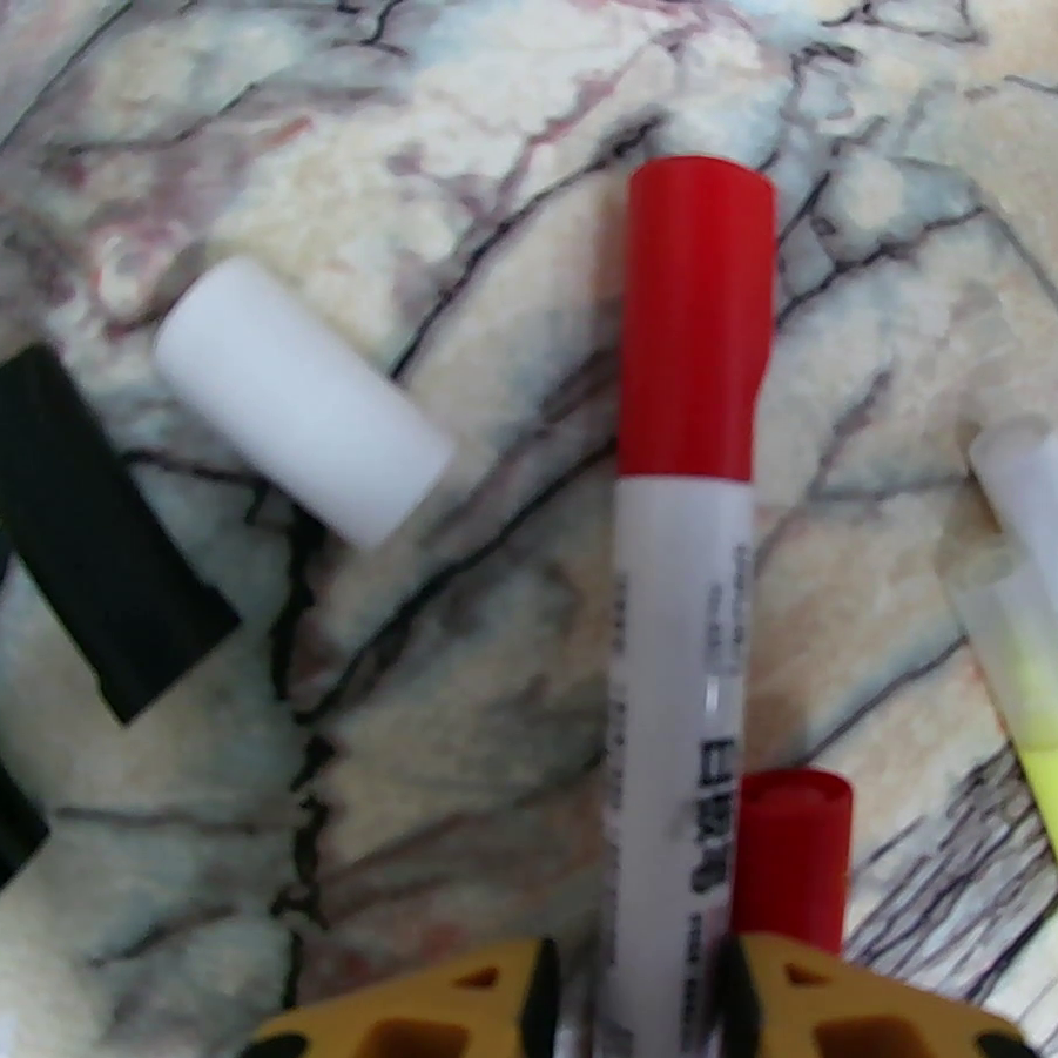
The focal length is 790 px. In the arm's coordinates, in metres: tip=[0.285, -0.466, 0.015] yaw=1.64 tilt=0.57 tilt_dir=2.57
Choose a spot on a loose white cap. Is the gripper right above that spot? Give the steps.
Loose white cap: pixel (302, 399)
Where the gripper would land: (605, 938)
Gap right in the picture ≈ -0.035 m
Gap up in the picture ≈ 0.063 m
Picture right, in the arm's axes = (cos(yaw), sin(yaw)) = (cos(1.64), sin(1.64)) = (-0.069, 0.998)
Picture up, in the arm's axes = (-sin(yaw), cos(yaw)) = (-0.998, -0.069)
Move = gap right * picture right + gap up * picture up = -0.035 * (-0.069, 0.998) + 0.063 * (-0.998, -0.069) = (-0.060, -0.039) m
Target = tip + move = (0.285, -0.466) + (-0.060, -0.039) = (0.225, -0.505) m
Length of the move = sqrt((-0.060)^2 + (-0.039)^2) = 0.072 m
Lined up (within 0.02 m)? 0.072 >= 0.02, so no
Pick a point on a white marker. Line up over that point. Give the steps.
White marker: pixel (676, 659)
Where the gripper would land: (605, 938)
Gap right in the picture ≈ 0.004 m
Gap up in the picture ≈ 0.038 m
Picture right, in the arm's axes = (cos(yaw), sin(yaw)) = (cos(1.64), sin(1.64)) = (-0.069, 0.998)
Picture up, in the arm's axes = (-sin(yaw), cos(yaw)) = (-0.998, -0.069)
Move = gap right * picture right + gap up * picture up = 0.004 * (-0.069, 0.998) + 0.038 * (-0.998, -0.069) = (-0.038, 0.001) m
Target = tip + move = (0.285, -0.466) + (-0.038, 0.001) = (0.247, -0.465) m
Length of the move = sqrt((-0.038)^2 + 0.001^2) = 0.038 m
Lined up before moving (within 0.02 m)? 0.038 >= 0.02, so no
